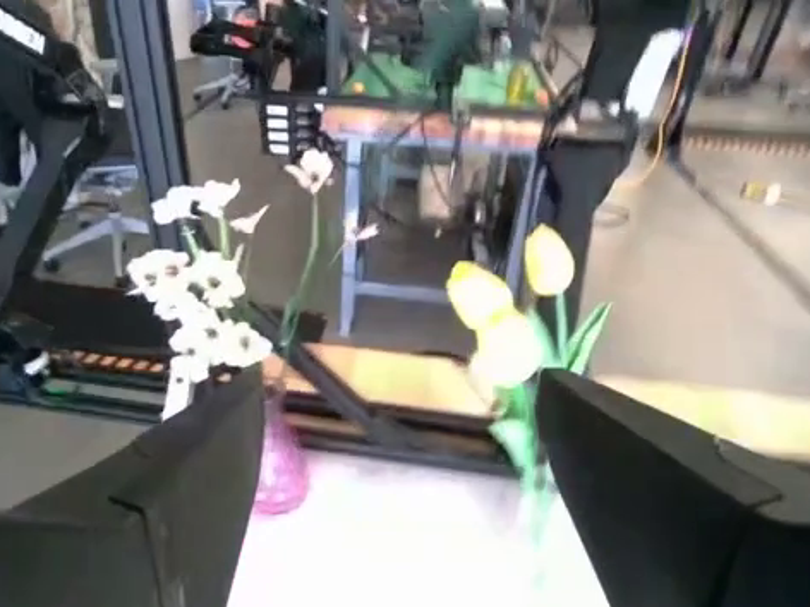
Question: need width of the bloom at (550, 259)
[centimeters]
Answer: 3.3 centimeters

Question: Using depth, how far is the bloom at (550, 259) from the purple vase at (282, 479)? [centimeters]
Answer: 32.5 centimeters

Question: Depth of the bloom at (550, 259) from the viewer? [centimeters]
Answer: 39.5 centimeters

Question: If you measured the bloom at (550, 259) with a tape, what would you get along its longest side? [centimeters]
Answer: 5.1 centimeters

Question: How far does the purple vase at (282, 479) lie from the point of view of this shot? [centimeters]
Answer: 54.5 centimeters

